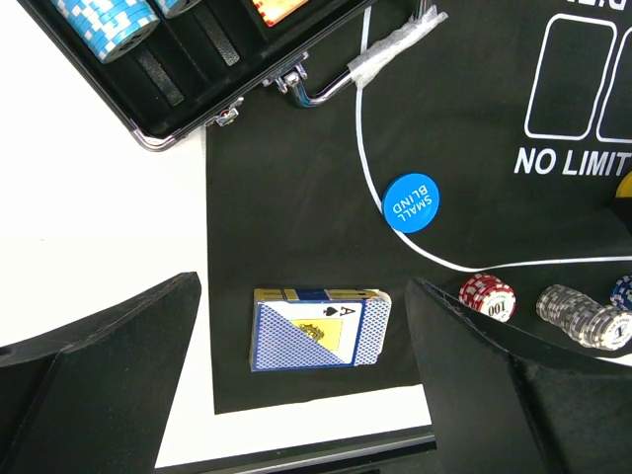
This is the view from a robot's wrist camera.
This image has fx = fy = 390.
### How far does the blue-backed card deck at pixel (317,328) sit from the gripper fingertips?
Estimated at 17.8 centimeters.

